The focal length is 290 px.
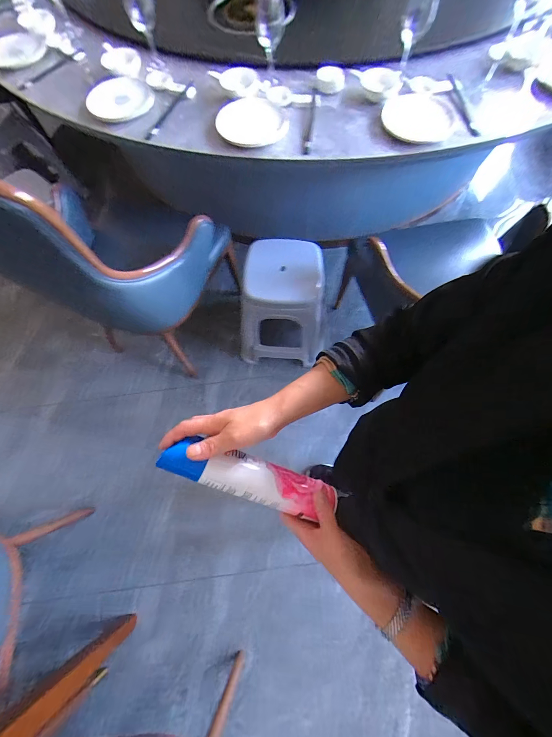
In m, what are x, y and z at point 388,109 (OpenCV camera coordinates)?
(0.333, -0.767, 0.872)

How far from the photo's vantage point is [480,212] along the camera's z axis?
6.764ft

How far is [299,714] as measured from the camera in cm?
101.7

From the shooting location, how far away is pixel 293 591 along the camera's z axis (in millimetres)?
1132

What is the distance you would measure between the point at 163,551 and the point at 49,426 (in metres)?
0.782

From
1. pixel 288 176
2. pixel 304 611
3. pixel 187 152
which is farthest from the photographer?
pixel 304 611

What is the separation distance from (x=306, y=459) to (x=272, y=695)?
2.637ft

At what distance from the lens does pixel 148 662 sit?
42.25 inches

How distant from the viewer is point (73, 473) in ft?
4.306

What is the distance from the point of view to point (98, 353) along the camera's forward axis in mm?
1508

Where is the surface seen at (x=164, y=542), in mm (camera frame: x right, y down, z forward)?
(-450, 697, 1183)

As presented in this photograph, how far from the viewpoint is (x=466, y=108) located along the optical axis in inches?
39.94

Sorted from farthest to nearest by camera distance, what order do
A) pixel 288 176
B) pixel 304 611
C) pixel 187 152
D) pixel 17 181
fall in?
pixel 17 181 > pixel 304 611 > pixel 288 176 > pixel 187 152

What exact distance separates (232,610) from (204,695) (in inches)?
10.22

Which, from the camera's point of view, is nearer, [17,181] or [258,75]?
[258,75]

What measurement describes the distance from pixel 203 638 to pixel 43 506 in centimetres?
84.9

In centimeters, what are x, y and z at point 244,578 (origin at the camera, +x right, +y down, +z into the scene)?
(-12.4, 81.7, 114.4)

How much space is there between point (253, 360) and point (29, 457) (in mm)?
1102

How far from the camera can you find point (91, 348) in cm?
151.1

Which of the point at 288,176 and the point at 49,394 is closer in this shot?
the point at 288,176

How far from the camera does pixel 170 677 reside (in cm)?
106.2

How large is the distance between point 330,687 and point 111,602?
33.39 inches

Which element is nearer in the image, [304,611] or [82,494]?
[304,611]
